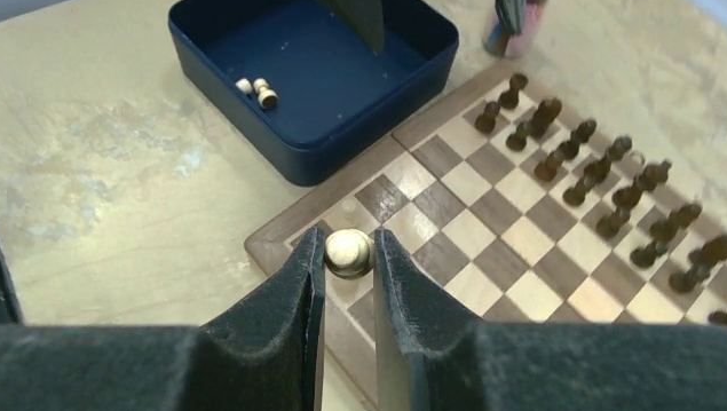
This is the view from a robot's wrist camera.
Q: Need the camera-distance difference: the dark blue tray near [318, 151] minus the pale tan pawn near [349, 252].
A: 21.5cm.
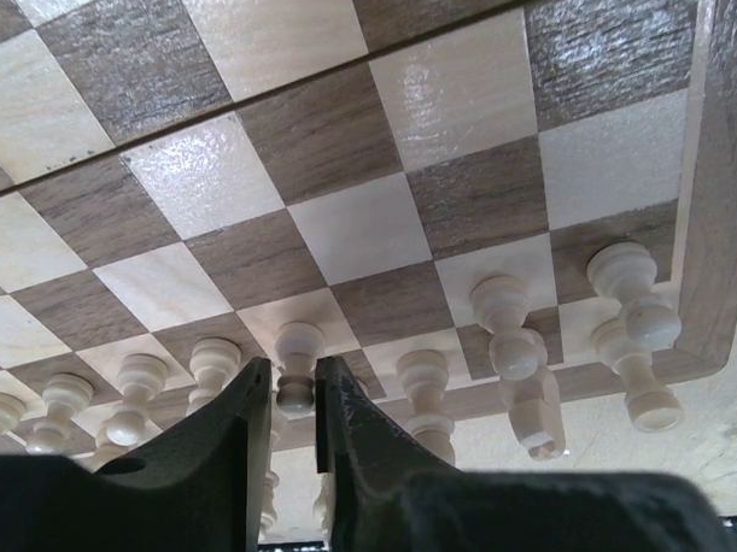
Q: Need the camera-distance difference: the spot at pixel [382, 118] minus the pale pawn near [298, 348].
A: -4.5cm.
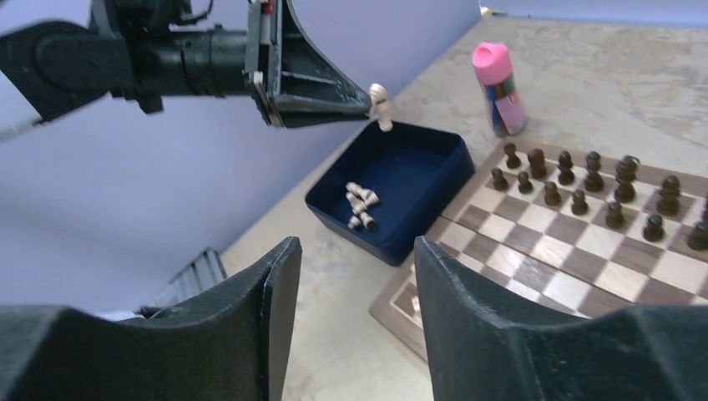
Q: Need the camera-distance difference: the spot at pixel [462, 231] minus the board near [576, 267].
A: 8.2cm.
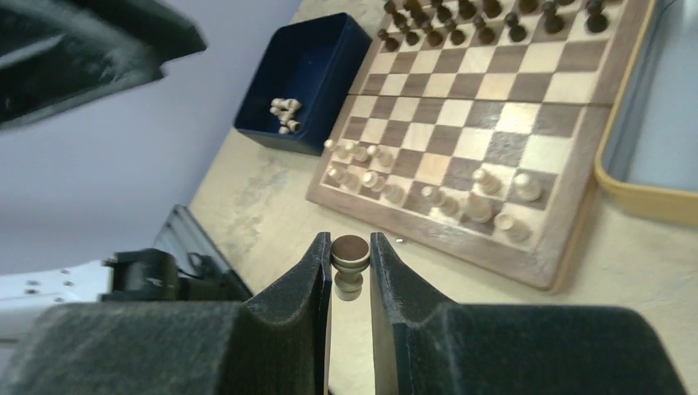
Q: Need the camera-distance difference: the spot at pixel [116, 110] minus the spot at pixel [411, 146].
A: 22.4cm.
